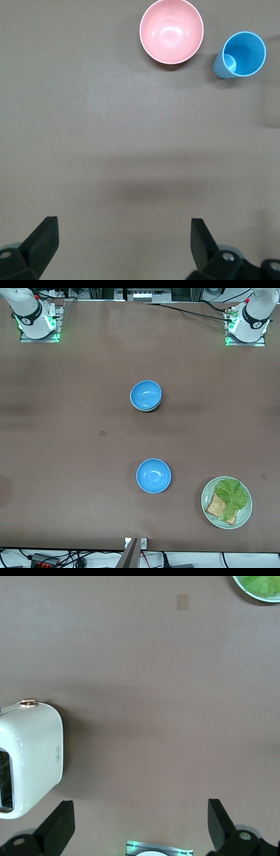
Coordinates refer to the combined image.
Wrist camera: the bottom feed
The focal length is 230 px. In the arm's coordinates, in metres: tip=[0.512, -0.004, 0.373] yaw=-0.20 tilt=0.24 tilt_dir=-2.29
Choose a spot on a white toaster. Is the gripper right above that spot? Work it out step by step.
White toaster: pixel (17, 759)
Spot straight below the gripper: (171, 697)
Gap right in the picture: about -0.286 m
Gap up in the picture: about -0.090 m
Picture right, in the arm's axes = (cos(yaw), sin(yaw)) = (cos(-0.20), sin(-0.20)) = (0.980, -0.199)
Picture up, in the arm's axes = (-sin(yaw), cos(yaw)) = (0.199, 0.980)
Move = gap right * picture right + gap up * picture up = -0.286 * (0.980, -0.199) + (-0.090) * (0.199, 0.980) = (-0.298, -0.031) m
New position = tip + move = (0.512, -0.004) + (-0.298, -0.031) = (0.214, -0.035) m
Distance to move = sqrt((-0.298)^2 + (-0.031)^2) = 0.300 m
Lined up (within 0.02 m)? 0.300 >= 0.02, so no
